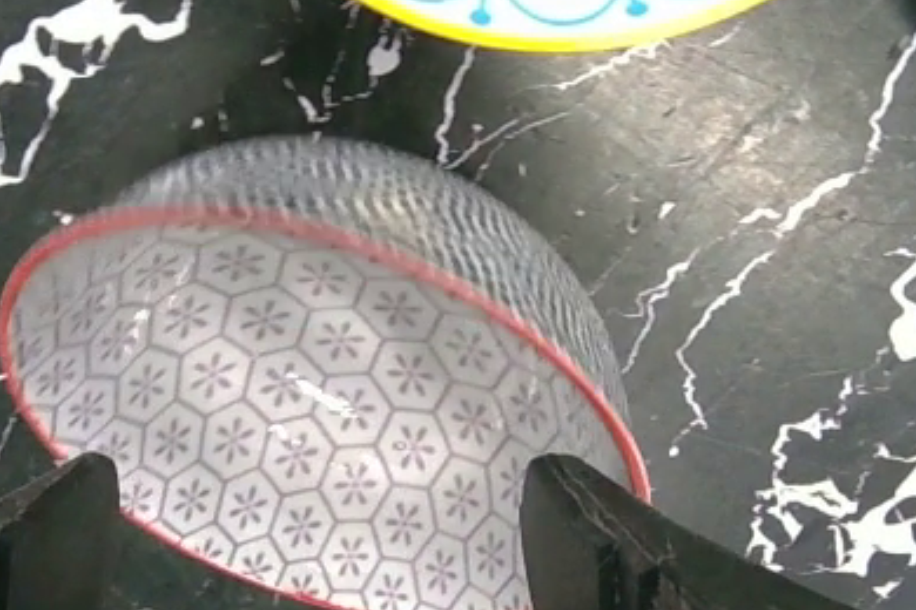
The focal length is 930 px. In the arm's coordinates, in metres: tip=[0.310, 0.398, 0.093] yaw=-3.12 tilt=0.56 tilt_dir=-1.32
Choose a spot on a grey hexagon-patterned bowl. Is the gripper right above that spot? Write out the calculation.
Grey hexagon-patterned bowl: pixel (318, 346)
Spot straight below the gripper: (370, 338)
Offset right in the image ≈ -0.012 m
Offset up in the image ≈ -0.003 m
Image right, in the arm's axes = (cos(yaw), sin(yaw)) = (cos(-3.12), sin(-3.12)) = (-1.000, -0.022)
Image up, in the arm's axes = (-sin(yaw), cos(yaw)) = (0.022, -1.000)
Move = offset right × image right + offset up × image up = -0.012 × (-1.000, -0.022) + (-0.003) × (0.022, -1.000) = (0.012, 0.003) m
Goal = tip + move = (0.310, 0.398) + (0.012, 0.003) = (0.322, 0.401) m
Length of the move = √(0.012² + 0.003²) = 0.012 m
Lined up (within 0.02 m)? 0.012 < 0.02, so yes
